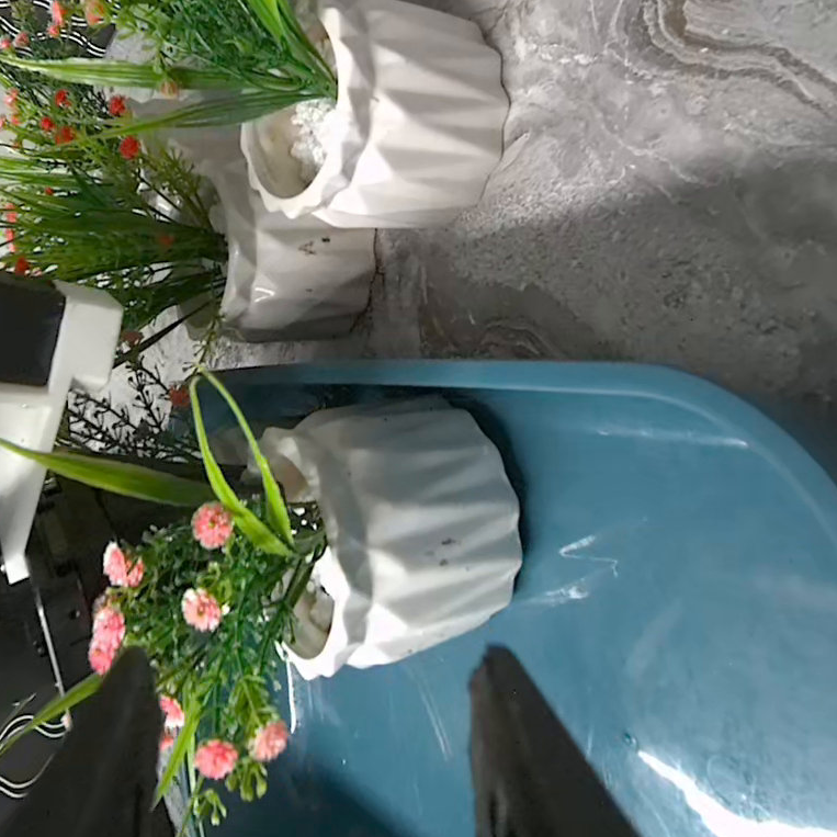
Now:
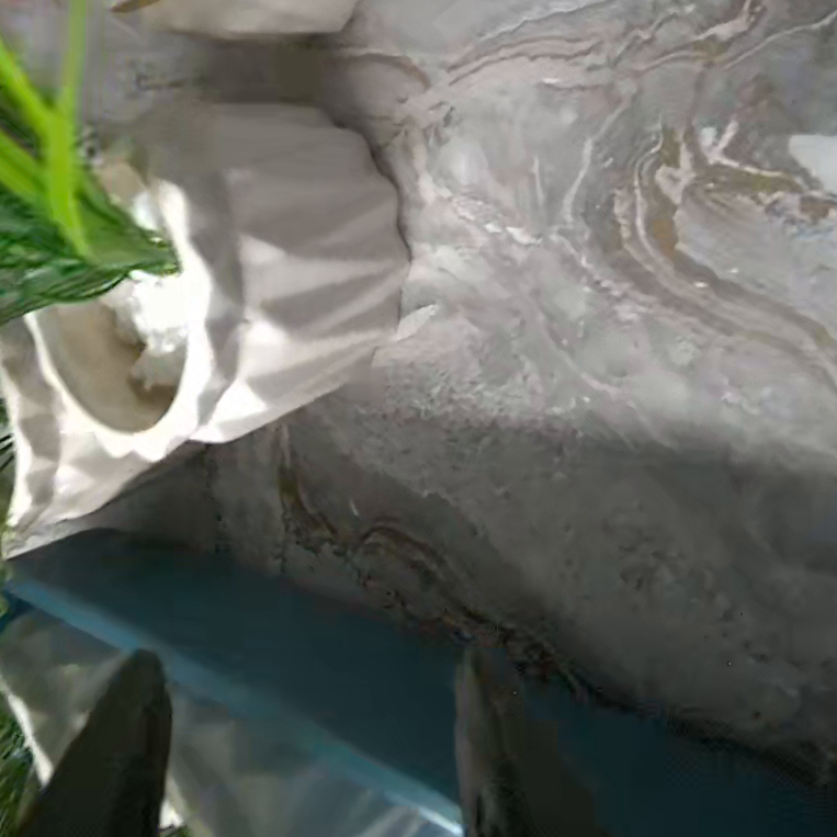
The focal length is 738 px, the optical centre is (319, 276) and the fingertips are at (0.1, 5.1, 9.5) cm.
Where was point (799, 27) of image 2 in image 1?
out of view
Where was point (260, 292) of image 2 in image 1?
[387, 81]
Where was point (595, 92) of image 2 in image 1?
out of view
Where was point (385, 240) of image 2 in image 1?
[490, 85]
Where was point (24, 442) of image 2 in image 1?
[236, 252]
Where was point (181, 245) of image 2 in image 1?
[335, 43]
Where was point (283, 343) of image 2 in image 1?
[404, 122]
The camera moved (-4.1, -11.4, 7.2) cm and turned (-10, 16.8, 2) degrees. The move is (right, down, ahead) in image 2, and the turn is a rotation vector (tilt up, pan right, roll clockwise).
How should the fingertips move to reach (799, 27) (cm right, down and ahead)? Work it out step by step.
Match in image 1: out of view, so can't triangulate
Depth by eye ≈ 15.4 cm
Right of the camera ≈ 10.0 cm
Down from the camera ≈ -4.9 cm
From the fingertips = (right, down, depth) - fingertips = (10.0, -4.9, 15.4) - (0.1, 5.1, 9.5) = (9.9, -10.0, 5.9) cm
Between the fingers? no
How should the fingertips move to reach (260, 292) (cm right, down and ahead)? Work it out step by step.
Match in image 1: (387, 81)
Lens distortion: small
Without the rotation = (387, 81) rotated by (10, -16.8, -2) degrees = (155, -69)
Parallax in y = -69 - 292 = -361 px
Pixels from centre = -69 - 276 = -345 px
Depth = (focal length * move down - pixels from centre * move ahead) / parallax = (738 * (-11.4) - (-345) * 7.2) / (-361) = (-8413.2 - (-2484)) / (-361) = -5929.2 / (-361) = 16.4 cm
Right of the camera = (x - centre x) * depth / focal length = (260 - 319) * 16.4 / 738 = -1.3 cm
Down from the camera = (y - centre y) * depth / focal length = (292 - 276) * 16.4 / 738 = 0.4 cm
From the fingertips = (right, down, depth) - fingertips = (-1.3, 0.4, 16.4) - (0.1, 5.1, 9.5) = (-1.4, -4.7, 6.9) cm
Between the fingers? no
